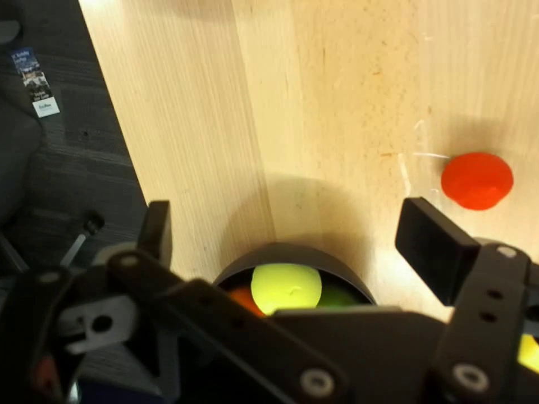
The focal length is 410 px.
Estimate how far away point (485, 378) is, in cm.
6.7
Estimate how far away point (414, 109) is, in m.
0.32
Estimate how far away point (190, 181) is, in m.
0.39
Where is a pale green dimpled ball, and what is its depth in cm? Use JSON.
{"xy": [285, 282], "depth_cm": 34.2}
